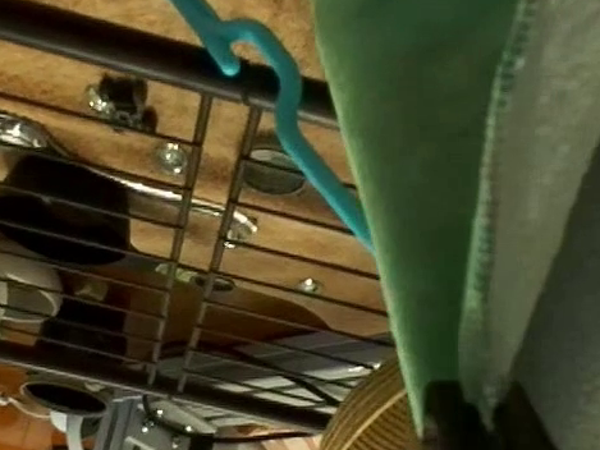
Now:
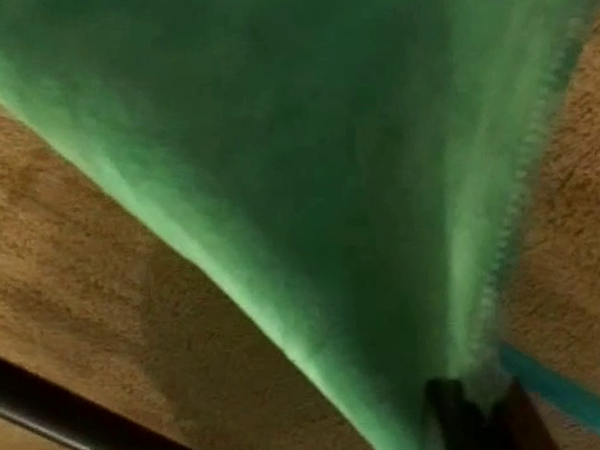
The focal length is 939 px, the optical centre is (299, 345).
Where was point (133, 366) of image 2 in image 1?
hidden
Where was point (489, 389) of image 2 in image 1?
on the gripper
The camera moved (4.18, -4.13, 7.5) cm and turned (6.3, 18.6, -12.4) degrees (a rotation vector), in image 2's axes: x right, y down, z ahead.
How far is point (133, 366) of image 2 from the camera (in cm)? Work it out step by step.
In image 1: hidden, so can't triangulate
Estimated depth ≈ 48.9 cm
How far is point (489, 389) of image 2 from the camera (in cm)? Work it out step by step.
In image 1: it moves with the camera, so can't triangulate
Estimated depth ≈ 16.0 cm
